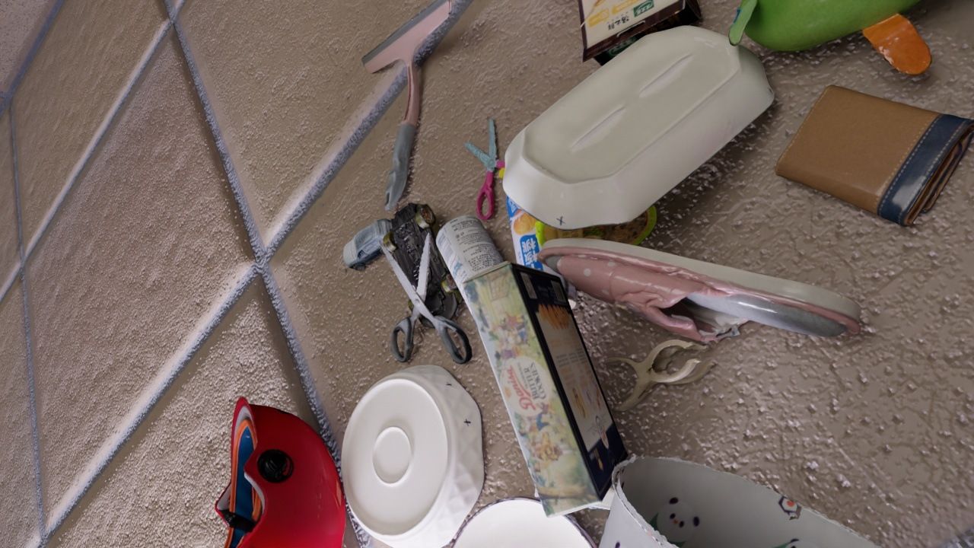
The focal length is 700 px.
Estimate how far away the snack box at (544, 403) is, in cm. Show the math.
Edges: (503, 261), (594, 505)
Physical size parallel to the image plane ≈ 21.4 cm
Apparent size = √((594 - 503)² + (505 - 261)²) = 260 px
Distance from the camera = focal length · physical size / apparent size = 700 · 21.4 / 260 = 57.6 cm
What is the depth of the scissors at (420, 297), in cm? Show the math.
Edges: (426, 231), (469, 361)
Physical size parallel to the image plane ≈ 15.5 cm
Apparent size = √((469 - 426)² + (361 - 231)²) = 137 px
Distance from the camera = focal length · physical size / apparent size = 700 · 15.5 / 137 = 79.2 cm
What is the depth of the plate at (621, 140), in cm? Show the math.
Edges: (529, 214), (738, 46)
Physical size parallel to the image plane ≈ 23.8 cm
Apparent size = √((738 - 529)² + (214 - 46)²) = 268 px
Distance from the camera = focal length · physical size / apparent size = 700 · 23.8 / 268 = 62.2 cm
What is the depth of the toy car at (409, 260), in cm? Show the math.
Edges: (411, 203), (446, 318)
Physical size parallel to the image plane ≈ 14.3 cm
Apparent size = √((446 - 411)² + (318 - 203)²) = 120 px
Distance from the camera = focal length · physical size / apparent size = 700 · 14.3 / 120 = 83.4 cm
